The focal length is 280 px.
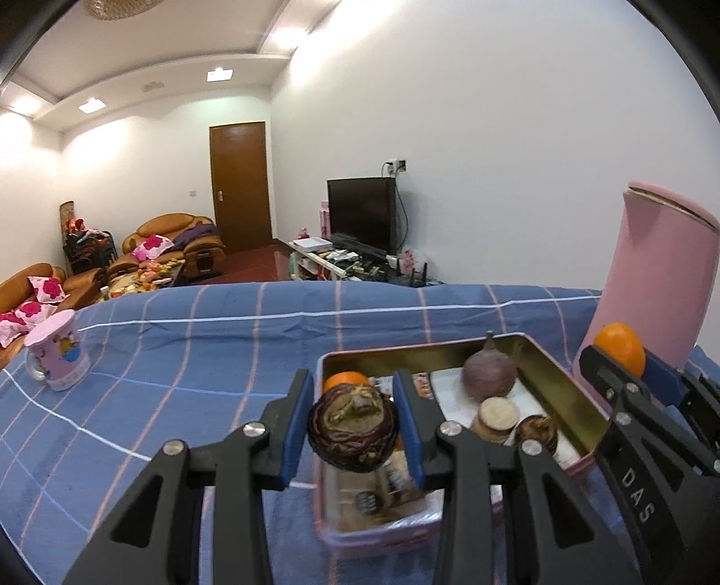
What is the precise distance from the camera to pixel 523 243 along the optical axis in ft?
3.104

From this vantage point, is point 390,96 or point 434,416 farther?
point 390,96

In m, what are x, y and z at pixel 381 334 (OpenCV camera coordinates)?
(0.029, 0.026, 0.275)

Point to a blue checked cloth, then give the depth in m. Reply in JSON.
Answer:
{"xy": [189, 341], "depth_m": 0.280}

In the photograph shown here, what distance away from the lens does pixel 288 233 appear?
3651 mm

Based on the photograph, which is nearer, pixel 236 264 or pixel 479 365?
pixel 479 365

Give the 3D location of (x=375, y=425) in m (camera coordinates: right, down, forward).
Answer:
(0.009, 0.043, 0.094)

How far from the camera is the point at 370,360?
0.231m

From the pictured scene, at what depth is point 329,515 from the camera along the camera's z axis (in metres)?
0.135

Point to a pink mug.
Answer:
[56,353]

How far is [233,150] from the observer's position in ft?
11.229

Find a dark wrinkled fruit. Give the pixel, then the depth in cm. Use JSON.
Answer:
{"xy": [353, 427], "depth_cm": 9.4}

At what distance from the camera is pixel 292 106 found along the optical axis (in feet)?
8.748

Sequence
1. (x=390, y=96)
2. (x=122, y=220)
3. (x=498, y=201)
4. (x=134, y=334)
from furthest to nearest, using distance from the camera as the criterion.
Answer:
(x=122, y=220) → (x=390, y=96) → (x=498, y=201) → (x=134, y=334)

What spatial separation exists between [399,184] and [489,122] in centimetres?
71.7

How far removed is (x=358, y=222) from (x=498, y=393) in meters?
1.664

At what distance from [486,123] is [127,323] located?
1369 millimetres

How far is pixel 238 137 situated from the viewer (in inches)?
133.07

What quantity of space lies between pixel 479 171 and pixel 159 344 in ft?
4.195

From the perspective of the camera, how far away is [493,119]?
0.863 meters

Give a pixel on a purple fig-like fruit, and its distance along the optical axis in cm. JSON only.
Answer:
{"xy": [488, 373], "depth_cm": 19.8}
